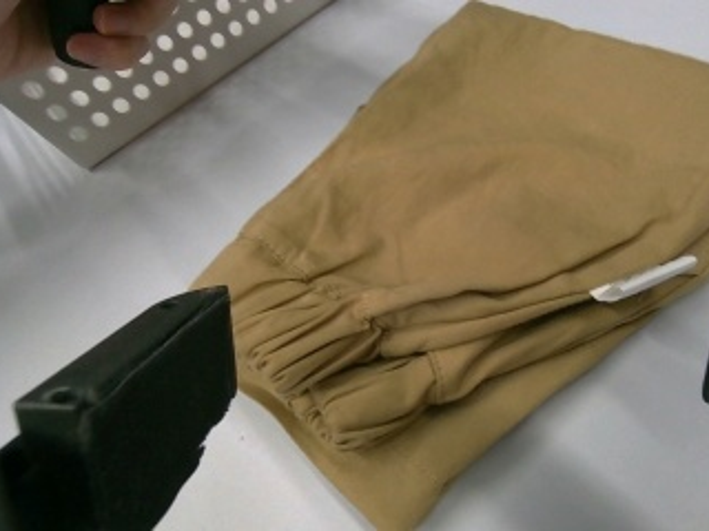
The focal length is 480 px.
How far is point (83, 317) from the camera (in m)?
0.233
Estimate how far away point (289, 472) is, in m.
0.165
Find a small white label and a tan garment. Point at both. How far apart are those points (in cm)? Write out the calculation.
Small white label: pixel (625, 288), depth ≈ 13.5 cm
Tan garment: pixel (559, 158), depth ≈ 19.0 cm
Gap in the image plane ≈ 4.9 cm
Depth gap = 19.0 - 13.5 = 5.5 cm
Total distance = sqrt(gap in the image plane^2 + depth gap^2) = sqrt(4.9^2 + 5.5^2) = 7.4 cm
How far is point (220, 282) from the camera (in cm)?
17.2
